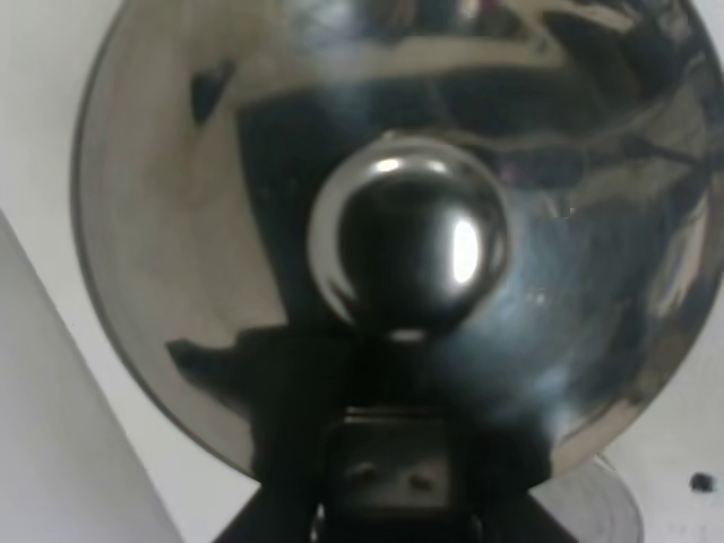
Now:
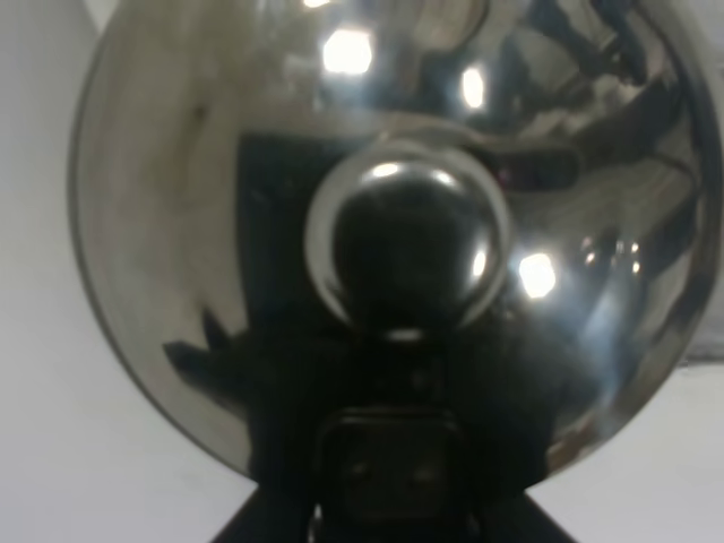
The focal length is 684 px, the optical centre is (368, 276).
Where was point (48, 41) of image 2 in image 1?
[78, 396]
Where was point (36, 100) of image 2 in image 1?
[71, 441]
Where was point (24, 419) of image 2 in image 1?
out of view
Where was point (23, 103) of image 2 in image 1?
[61, 446]
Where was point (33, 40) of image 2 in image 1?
[67, 397]
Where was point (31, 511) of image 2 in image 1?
out of view
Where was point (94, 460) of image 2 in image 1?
out of view
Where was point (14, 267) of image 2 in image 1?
out of view
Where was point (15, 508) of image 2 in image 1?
out of view
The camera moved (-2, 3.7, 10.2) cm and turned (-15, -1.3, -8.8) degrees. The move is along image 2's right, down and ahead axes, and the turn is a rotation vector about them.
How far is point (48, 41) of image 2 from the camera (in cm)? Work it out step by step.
Match in image 1: (78, 396)
Lens distortion: small
With the camera's turn undone = (78, 396) rotated by (15, 1.3, 8.8) degrees = (96, 172)
Shift in y = 172 - 41 = 131 px
Pixels from centre = 172 - 276 = -104 px
Depth = (focal length * move down - pixels from centre * move ahead) / shift = (684 * 3.7 - (-104) * 10.2) / 131 = (2530.8 - (-1060.8)) / 131 = 3591.6 / 131 = 27.4 cm
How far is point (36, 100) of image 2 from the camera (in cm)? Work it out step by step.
Match in image 1: (71, 441)
Lens distortion: small
With the camera's turn undone = (71, 441) rotated by (15, 1.3, 8.8) degrees = (87, 214)
Shift in y = 214 - 100 = 114 px
Pixels from centre = 214 - 276 = -62 px
Depth = (focal length * move down - pixels from centre * move ahead) / shift = (684 * 3.7 - (-62) * 10.2) / 114 = (2530.8 - (-632.4)) / 114 = 3163.2 / 114 = 27.7 cm
